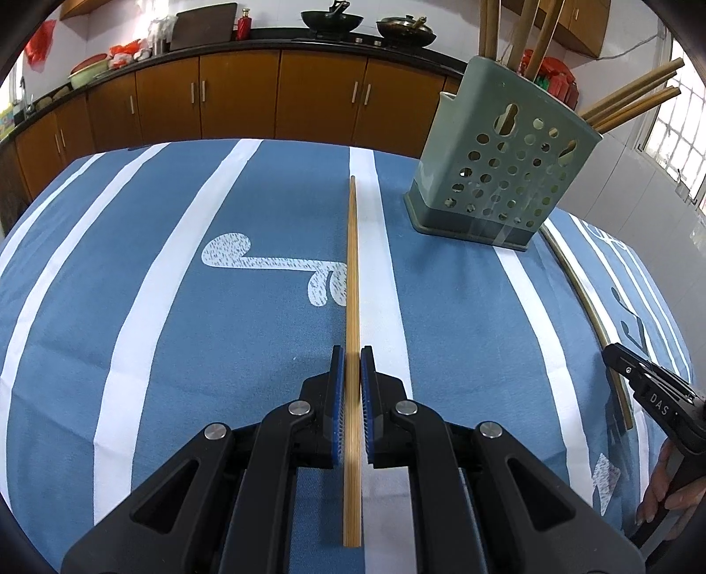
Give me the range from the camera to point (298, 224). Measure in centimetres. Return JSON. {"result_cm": 18.7}
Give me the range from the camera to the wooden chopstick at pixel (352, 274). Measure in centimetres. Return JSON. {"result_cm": 15.9}
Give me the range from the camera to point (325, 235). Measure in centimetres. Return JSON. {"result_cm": 18.6}
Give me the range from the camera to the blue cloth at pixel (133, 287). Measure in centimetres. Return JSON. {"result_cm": 12.8}
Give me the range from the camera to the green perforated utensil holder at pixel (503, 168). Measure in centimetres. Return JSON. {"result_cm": 16.1}
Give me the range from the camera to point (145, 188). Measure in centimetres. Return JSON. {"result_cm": 19.0}
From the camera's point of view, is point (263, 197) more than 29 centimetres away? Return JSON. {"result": false}
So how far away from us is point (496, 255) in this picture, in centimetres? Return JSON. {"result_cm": 21.2}
